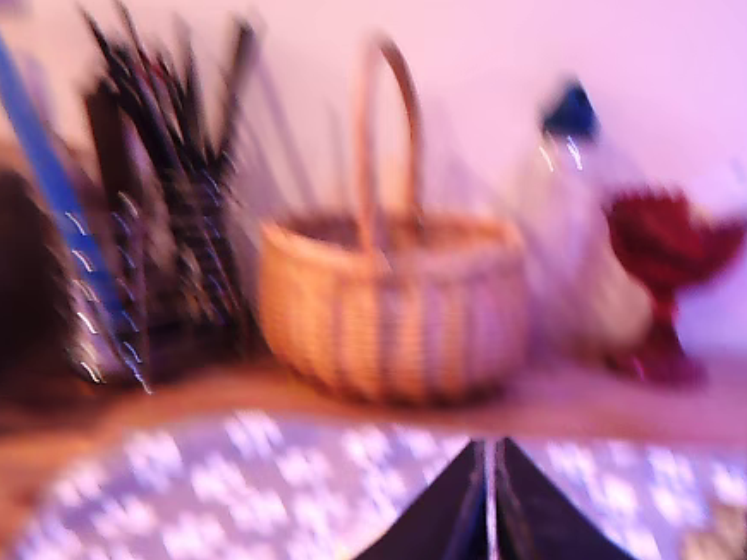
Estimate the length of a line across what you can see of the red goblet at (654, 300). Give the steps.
Real span ≈ 16.3 cm
Edges: (632, 375), (686, 198)
Apparent span = √((686 - 632)² + (375 - 198)²) = 185 px
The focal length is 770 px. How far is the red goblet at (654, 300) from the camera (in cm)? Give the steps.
Distance from the camera = focal length · real span / apparent span = 770 · 16.3 / 185 = 67.8 cm
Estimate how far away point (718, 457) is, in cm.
56.2
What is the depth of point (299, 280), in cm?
59.5
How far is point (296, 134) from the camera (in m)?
0.716
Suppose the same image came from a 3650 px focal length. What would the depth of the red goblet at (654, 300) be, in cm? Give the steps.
Distance from the camera = focal length · real span / apparent span = 3650 · 16.3 / 185 = 321.6 cm
